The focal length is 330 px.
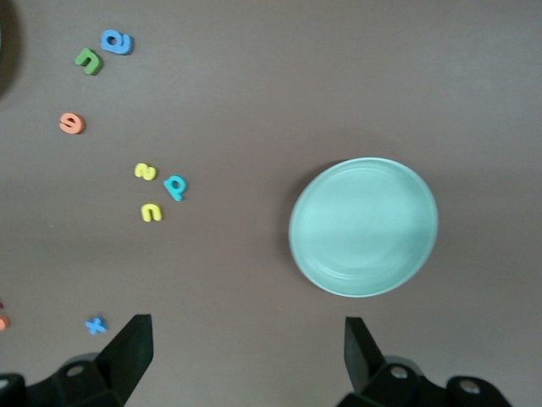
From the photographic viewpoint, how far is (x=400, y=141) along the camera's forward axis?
43.2 cm

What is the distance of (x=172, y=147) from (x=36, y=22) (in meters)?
0.211

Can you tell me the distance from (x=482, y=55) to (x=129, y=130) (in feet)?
1.503

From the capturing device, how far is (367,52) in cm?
40.3

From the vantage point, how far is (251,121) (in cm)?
42.3

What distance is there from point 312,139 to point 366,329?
0.328m

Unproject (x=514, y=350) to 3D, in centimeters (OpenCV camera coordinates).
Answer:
(38.6, 23.3, 52.0)

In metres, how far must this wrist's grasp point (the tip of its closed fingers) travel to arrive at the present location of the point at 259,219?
0.297

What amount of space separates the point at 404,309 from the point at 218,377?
0.315m

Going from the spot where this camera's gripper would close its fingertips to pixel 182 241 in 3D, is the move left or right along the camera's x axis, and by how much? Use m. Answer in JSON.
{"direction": "left", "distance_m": 0.118}

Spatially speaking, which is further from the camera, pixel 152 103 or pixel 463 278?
pixel 463 278

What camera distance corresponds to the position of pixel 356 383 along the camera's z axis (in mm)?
128

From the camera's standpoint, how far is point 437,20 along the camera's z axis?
396mm

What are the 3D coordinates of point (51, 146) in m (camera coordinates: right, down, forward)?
(-0.291, -0.077, 0.426)

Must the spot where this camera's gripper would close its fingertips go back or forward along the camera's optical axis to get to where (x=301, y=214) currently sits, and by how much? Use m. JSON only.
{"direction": "forward", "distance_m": 0.279}

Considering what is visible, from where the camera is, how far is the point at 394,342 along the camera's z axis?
514 mm

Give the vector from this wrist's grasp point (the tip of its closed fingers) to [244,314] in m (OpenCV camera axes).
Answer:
(-0.033, 0.106, 0.334)

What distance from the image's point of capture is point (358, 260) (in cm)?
47.2

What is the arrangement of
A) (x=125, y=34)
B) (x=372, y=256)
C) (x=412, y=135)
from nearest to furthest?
(x=125, y=34) → (x=412, y=135) → (x=372, y=256)

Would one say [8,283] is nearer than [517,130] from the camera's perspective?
No

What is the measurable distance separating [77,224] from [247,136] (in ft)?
0.882

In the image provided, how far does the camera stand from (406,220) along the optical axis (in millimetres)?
455

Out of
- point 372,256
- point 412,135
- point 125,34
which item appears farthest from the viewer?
point 372,256

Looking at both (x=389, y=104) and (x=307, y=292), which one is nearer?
(x=389, y=104)

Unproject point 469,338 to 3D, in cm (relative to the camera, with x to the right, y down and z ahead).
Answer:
(31.1, 21.2, 51.3)

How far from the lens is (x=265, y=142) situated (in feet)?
1.412

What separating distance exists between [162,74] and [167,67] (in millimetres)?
11
